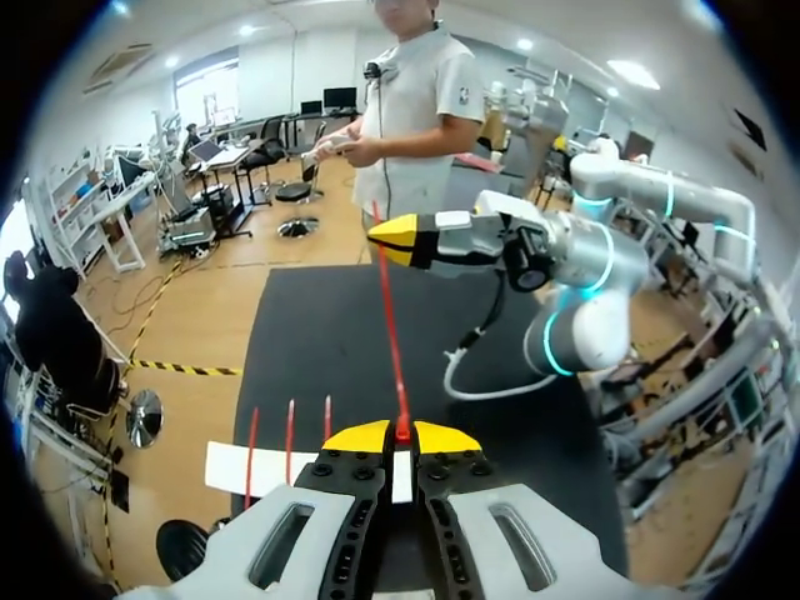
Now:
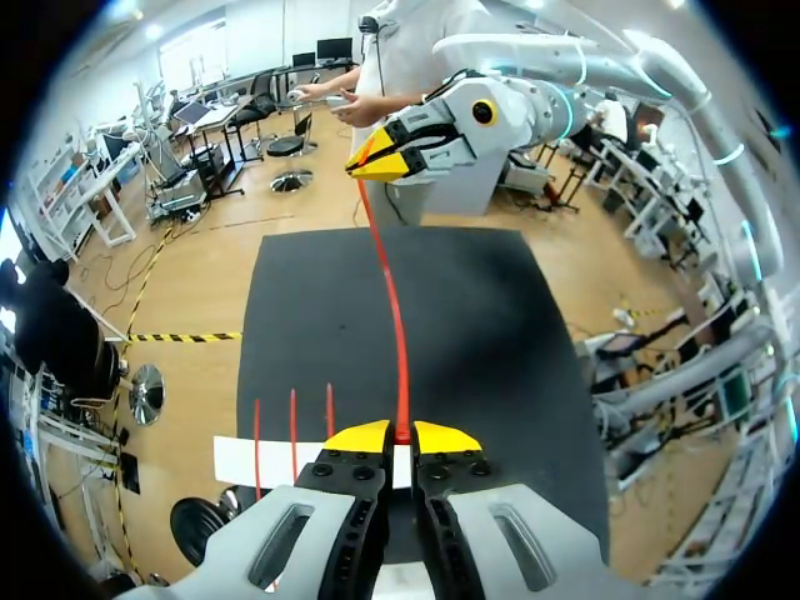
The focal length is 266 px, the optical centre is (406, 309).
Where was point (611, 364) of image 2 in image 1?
[617, 395]
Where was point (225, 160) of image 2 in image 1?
[235, 202]
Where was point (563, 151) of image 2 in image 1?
[558, 194]
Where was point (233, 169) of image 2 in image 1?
[242, 211]
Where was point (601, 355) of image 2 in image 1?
[606, 387]
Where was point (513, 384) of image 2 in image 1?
[515, 406]
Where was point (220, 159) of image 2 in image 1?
[230, 200]
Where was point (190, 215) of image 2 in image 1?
[199, 252]
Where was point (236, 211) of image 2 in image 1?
[244, 252]
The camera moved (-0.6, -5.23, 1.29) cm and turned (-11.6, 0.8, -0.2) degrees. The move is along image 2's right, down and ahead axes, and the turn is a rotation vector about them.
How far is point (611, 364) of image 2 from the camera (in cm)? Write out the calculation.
Match in image 1: (617, 395)
Lens distortion: too large to triangulate
Estimated depth ≈ 100.5 cm
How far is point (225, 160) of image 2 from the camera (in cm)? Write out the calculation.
Match in image 1: (235, 202)
Lens distortion: too large to triangulate
Estimated depth ≈ 194.3 cm
